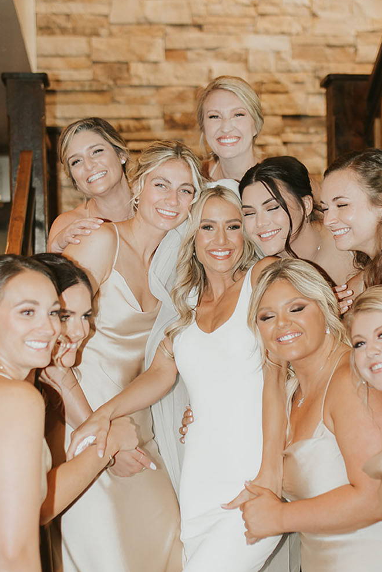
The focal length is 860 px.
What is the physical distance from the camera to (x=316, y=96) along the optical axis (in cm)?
626

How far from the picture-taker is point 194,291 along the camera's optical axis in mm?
2904

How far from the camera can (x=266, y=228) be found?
2812 mm

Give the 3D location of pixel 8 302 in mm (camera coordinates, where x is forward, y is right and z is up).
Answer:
(2049, -430, -39)

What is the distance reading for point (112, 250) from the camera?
294 cm

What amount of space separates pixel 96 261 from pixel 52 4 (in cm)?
379

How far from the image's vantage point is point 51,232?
328cm

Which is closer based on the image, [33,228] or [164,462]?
[164,462]

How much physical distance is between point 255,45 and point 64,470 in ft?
14.7

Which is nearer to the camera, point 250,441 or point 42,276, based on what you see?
point 42,276

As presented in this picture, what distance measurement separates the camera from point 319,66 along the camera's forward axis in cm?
625

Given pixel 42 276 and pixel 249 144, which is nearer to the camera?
pixel 42 276

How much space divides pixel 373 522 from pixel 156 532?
0.86 meters

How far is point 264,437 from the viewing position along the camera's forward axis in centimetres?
246

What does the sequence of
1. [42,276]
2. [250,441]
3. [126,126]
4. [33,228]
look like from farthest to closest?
[126,126] → [33,228] → [250,441] → [42,276]

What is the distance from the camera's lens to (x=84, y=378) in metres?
2.88

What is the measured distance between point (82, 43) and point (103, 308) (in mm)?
3721

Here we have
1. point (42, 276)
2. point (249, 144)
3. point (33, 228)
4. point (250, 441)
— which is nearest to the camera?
point (42, 276)

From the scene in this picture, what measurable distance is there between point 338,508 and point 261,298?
669 millimetres

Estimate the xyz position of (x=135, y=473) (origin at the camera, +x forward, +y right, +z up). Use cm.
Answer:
(278, -18, -61)

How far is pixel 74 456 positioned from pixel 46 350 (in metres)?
0.63

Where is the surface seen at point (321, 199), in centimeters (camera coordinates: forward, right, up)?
(273, 41, 27)

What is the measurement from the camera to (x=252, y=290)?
8.58ft
